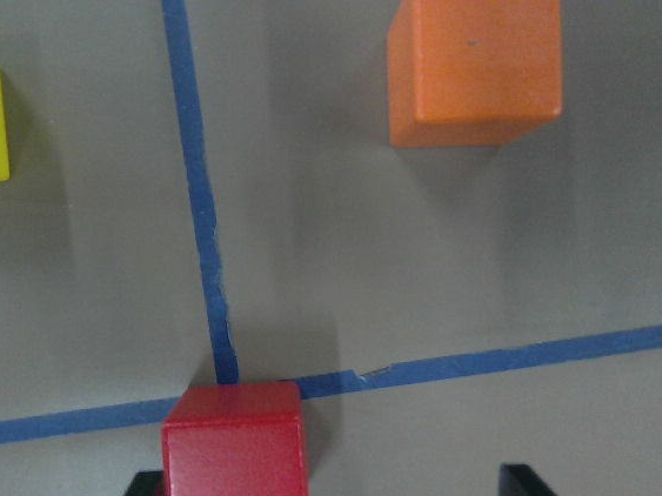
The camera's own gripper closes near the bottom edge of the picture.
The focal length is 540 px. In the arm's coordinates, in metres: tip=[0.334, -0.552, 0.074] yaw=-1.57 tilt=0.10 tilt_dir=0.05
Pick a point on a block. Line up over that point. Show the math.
Block: pixel (475, 67)
Going straight down, the gripper lands at: (318, 419)
Error right in the picture: about 0.052 m
Error up in the picture: about 0.130 m
Picture right, in the arm's axes = (cos(yaw), sin(yaw)) = (cos(-1.57), sin(-1.57)) = (0.001, -1.000)
Picture up, in the arm's axes = (-sin(yaw), cos(yaw)) = (1.000, 0.001)
Move = error right * picture right + error up * picture up = 0.052 * (0.001, -1.000) + 0.130 * (1.000, 0.001) = (0.130, -0.052) m
Goal = tip + move = (0.334, -0.552) + (0.130, -0.052) = (0.464, -0.604) m
Distance to move = sqrt(0.130^2 + (-0.052)^2) = 0.140 m
Lined up to begin with (within 0.02 m)? 0.140 >= 0.02, so no
